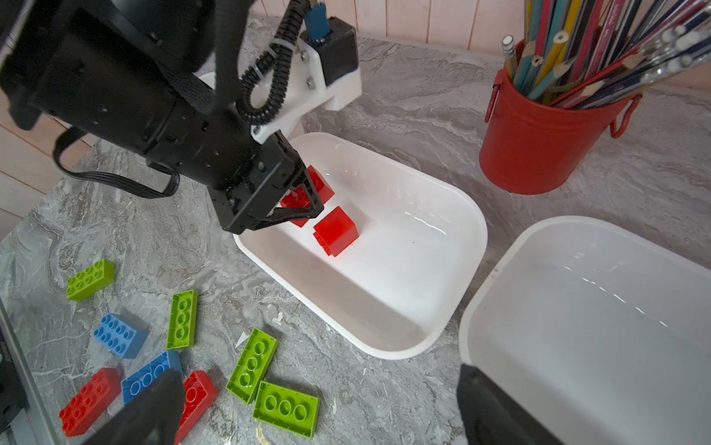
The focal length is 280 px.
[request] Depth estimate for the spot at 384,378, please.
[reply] Depth: 282 mm.
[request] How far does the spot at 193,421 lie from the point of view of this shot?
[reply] I'd say 282 mm.
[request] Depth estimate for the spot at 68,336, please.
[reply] Close to 363 mm.
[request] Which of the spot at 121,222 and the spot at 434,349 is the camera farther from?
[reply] Looks like the spot at 121,222.
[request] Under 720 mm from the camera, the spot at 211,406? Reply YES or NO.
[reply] YES
